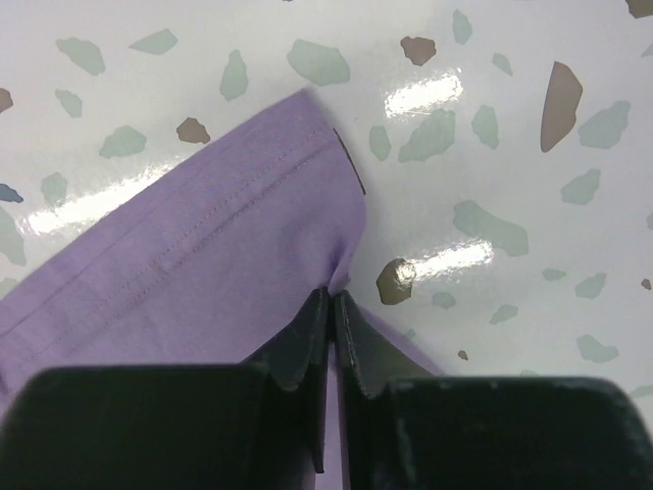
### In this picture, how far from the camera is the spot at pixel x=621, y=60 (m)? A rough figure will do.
0.13

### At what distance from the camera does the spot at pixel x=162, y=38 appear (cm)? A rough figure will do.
13

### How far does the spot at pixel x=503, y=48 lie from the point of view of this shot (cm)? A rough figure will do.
13

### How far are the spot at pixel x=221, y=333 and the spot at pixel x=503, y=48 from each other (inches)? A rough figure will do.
6

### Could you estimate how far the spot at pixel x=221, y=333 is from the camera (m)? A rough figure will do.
0.16

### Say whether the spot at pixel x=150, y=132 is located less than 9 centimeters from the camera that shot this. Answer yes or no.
No.

